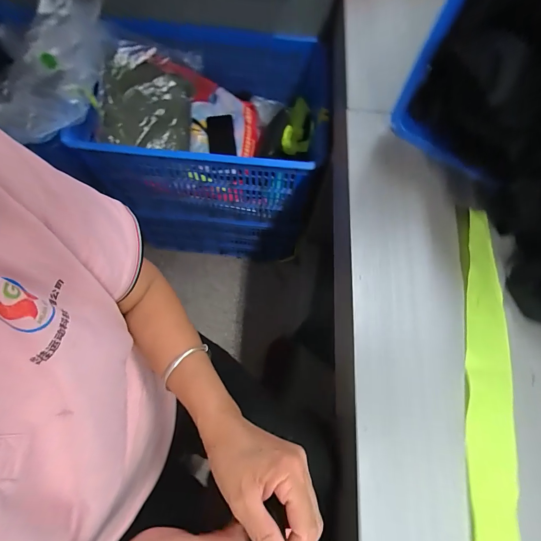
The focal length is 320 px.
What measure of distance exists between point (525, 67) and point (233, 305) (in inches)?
39.17

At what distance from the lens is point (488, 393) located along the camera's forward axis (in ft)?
1.444

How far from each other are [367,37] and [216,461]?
3.021 feet

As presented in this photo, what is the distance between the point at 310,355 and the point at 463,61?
2.578 ft

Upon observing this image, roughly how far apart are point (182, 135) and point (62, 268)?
723 millimetres

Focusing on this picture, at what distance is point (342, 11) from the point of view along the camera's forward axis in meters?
0.704

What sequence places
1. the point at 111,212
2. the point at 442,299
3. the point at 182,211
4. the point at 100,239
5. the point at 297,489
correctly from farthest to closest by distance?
1. the point at 182,211
2. the point at 442,299
3. the point at 111,212
4. the point at 100,239
5. the point at 297,489

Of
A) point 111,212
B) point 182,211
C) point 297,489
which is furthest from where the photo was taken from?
point 182,211

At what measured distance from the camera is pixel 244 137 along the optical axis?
3.132 feet

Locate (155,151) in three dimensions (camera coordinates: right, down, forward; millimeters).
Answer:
(-251, -258, 697)

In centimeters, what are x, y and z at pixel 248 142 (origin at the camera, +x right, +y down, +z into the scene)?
(-6.6, -38.5, 96.3)

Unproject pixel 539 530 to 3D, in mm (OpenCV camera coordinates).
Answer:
(390, 377, 465)

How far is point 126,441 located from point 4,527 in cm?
12.1

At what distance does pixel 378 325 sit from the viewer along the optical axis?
2.062ft

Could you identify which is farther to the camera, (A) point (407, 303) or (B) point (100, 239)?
(A) point (407, 303)

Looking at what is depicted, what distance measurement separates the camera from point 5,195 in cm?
19.9

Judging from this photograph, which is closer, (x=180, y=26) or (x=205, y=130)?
(x=180, y=26)

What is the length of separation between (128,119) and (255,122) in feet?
1.210

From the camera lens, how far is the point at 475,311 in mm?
487

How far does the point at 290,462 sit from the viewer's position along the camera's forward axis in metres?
0.257

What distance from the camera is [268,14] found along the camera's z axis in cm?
74.2

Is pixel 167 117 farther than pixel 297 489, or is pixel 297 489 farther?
pixel 167 117

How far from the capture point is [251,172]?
0.756 metres
